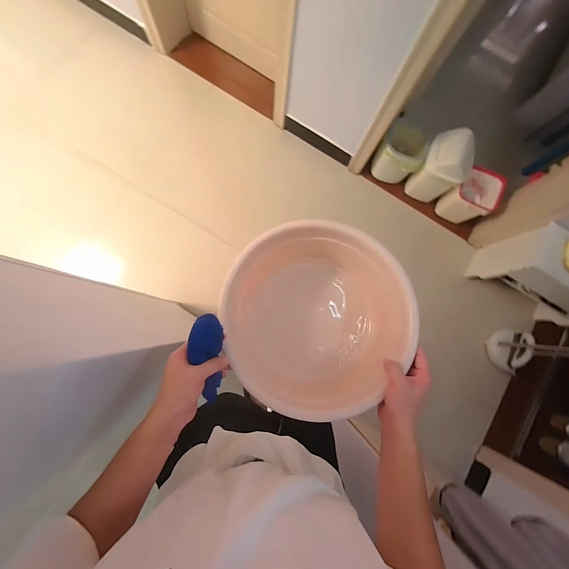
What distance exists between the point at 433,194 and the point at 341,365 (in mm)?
1373

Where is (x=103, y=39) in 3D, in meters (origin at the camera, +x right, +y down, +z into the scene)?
(-1.089, -1.471, 1.639)

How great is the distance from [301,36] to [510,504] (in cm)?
220.6

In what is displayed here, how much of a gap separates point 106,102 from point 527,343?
2.876m

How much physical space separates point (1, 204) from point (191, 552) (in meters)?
1.916

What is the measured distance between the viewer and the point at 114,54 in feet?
5.510

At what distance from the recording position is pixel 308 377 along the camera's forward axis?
58.6 centimetres

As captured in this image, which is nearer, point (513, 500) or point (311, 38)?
point (311, 38)

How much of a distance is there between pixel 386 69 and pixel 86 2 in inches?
70.08

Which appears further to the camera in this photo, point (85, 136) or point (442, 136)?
point (85, 136)

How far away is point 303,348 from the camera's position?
605mm

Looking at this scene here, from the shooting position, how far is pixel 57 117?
164.6 cm

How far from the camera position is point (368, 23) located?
0.975 m

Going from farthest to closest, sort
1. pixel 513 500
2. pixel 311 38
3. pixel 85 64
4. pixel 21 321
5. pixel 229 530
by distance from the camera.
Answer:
1. pixel 85 64
2. pixel 513 500
3. pixel 311 38
4. pixel 21 321
5. pixel 229 530

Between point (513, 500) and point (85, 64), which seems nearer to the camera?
point (513, 500)

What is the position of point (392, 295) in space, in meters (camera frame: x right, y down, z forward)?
(0.208, 0.022, 0.523)

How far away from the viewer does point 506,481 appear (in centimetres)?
124.7

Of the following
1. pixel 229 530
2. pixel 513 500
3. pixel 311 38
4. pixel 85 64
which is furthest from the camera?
pixel 85 64

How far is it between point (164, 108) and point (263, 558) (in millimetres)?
2370

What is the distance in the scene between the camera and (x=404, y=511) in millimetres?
379

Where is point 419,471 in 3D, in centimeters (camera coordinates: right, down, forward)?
(19.7, 27.3, 39.8)

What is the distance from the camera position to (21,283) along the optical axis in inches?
17.44

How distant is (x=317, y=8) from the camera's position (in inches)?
39.26
